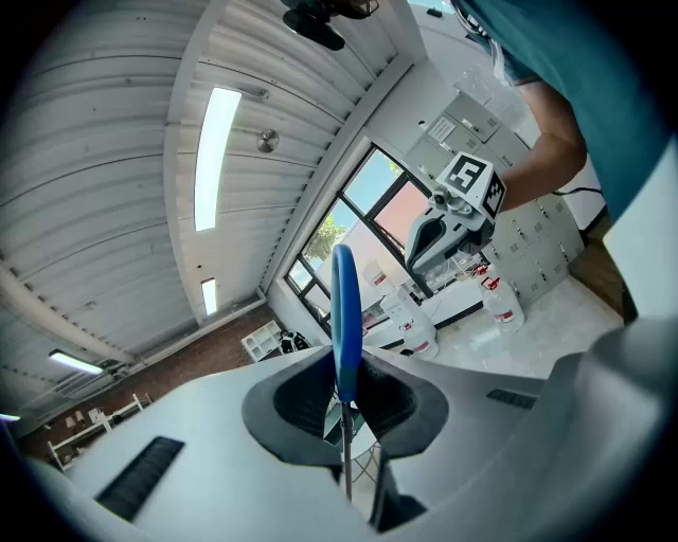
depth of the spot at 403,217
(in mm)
2377 millimetres.

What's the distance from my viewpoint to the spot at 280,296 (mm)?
4434 millimetres.

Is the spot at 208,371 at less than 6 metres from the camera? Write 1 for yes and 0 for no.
1

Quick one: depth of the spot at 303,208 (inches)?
109.3 inches.

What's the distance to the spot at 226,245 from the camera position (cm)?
231.6 centimetres.

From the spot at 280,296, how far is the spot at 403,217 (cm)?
377.3 centimetres.

